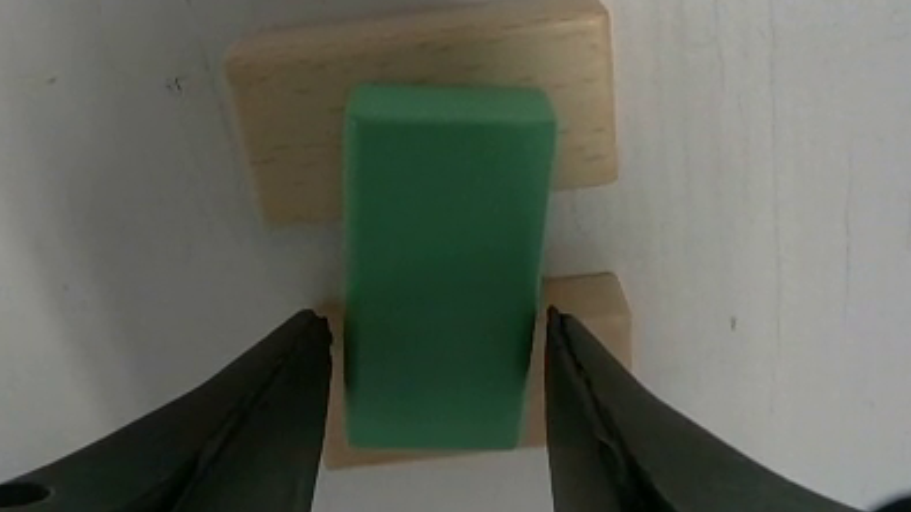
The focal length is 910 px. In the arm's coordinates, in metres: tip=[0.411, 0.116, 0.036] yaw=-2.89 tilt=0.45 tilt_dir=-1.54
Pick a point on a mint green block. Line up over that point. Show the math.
Mint green block: at (448, 254)
Spot straight below the gripper: (432, 321)
Gap right in the image ~ 0.002 m
Gap up in the image ~ 0.016 m
Image right, in the arm's axes = (cos(yaw), sin(yaw)) = (cos(-2.89), sin(-2.89)) = (-0.969, -0.249)
Image up, in the arm's axes = (-sin(yaw), cos(yaw)) = (0.249, -0.969)
Move = gap right * image right + gap up * image up = 0.002 * (-0.969, -0.249) + 0.016 * (0.249, -0.969) = (0.002, -0.016) m
Goal = tip + move = (0.411, 0.116) + (0.002, -0.016) = (0.413, 0.100) m
Distance to move = sqrt(0.002**2 + (-0.016)**2) = 0.016 m
Lined up already (within 0.02 m)? 0.016 < 0.02, so yes
